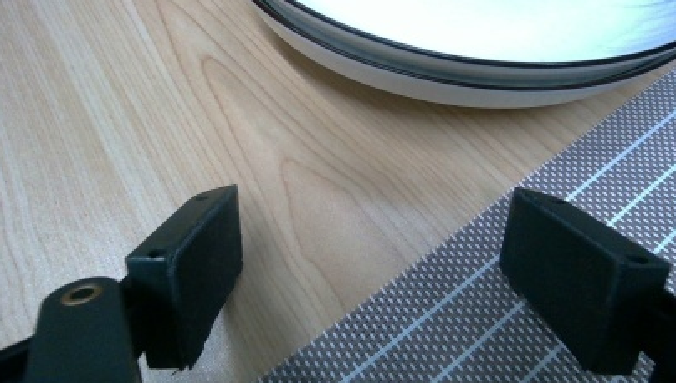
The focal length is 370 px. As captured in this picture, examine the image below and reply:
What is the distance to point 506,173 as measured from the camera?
0.388 feet

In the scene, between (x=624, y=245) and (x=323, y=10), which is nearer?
(x=624, y=245)

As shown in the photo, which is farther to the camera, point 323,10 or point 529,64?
point 323,10

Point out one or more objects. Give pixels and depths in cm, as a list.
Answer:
- grey striped placemat [482, 326]: 9.5 cm

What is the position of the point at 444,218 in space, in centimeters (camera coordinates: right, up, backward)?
(3.2, -0.8, -11.0)

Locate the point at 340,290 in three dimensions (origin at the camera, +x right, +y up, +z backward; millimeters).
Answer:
(1, -27, -99)

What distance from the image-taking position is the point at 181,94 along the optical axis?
0.437 feet

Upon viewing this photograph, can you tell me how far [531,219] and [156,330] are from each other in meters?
0.08

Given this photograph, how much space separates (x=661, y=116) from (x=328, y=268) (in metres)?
0.13

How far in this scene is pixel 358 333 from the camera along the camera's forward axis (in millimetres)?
94

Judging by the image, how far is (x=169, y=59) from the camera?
0.14m

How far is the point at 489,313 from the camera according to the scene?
0.10 metres

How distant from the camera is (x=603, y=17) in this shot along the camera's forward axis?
0.430 ft

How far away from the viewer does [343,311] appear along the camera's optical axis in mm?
96

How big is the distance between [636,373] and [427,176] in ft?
0.23

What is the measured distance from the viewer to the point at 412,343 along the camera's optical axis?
93 mm

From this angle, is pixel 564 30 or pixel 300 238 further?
pixel 564 30

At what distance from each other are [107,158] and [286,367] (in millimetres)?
89
